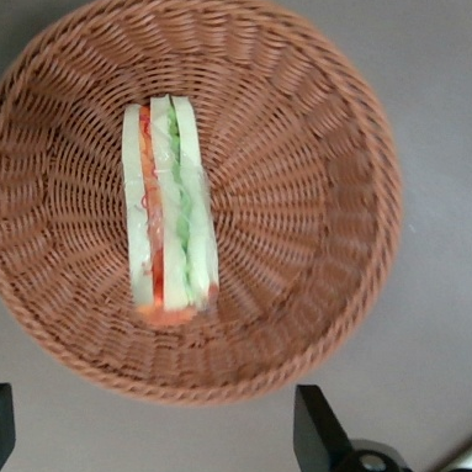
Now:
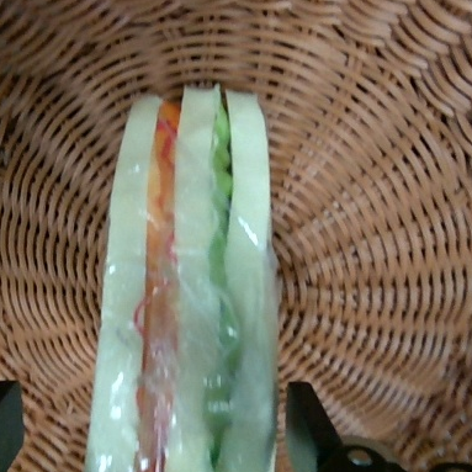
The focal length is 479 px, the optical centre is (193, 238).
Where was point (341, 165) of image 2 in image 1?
[238, 128]
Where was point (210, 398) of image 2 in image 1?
[179, 226]
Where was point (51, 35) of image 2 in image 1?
[77, 79]
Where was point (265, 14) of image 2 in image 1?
[187, 55]
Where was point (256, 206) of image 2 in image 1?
[192, 148]
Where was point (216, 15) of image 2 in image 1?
[162, 58]
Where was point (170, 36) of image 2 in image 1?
[140, 72]
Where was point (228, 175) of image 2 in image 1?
[177, 136]
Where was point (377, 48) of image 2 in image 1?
[246, 65]
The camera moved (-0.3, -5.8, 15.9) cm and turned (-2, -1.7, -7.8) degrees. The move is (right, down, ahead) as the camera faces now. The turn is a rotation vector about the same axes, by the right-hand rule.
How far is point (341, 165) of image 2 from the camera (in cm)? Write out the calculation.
Match in image 1: (238, 128)
Lens distortion: small
Corrected for the turn = (238, 128) rotated by (2, 1.7, 7.8) degrees = (269, 118)
Parallax in x = 269 - 341 = -72 px
Pixels from centre = 269 - 193 = 76 px
Depth = (focal length × move right - pixels from centre × move ahead) / parallax = (479 × (-0.3) - 76 × 15.9) / (-72) = (-143.7 - 1208.4) / (-72) = -1352.1 / (-72) = 18.8 cm
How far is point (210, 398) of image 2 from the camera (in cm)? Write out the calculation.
Match in image 1: (179, 226)
Lens distortion: small
Corrected for the turn = (179, 226) rotated by (2, 1.7, 7.8) degrees = (196, 208)
Parallax in y = 208 - 398 = -190 px
Pixels from centre = 208 - 238 = -30 px
Depth = (focal length × move down - pixels from centre × move ahead) / parallax = (479 × (-5.8) - (-30) × 15.9) / (-190) = (-2778.2 - (-477)) / (-190) = -2301.2 / (-190) = 12.1 cm
